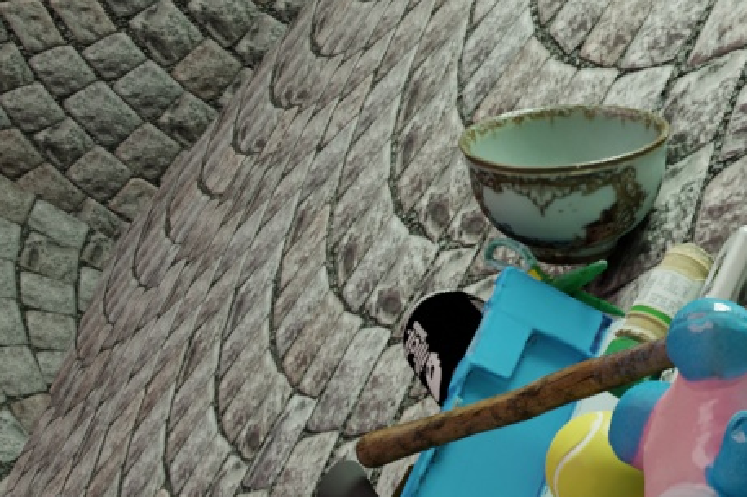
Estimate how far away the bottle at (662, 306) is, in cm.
97.6
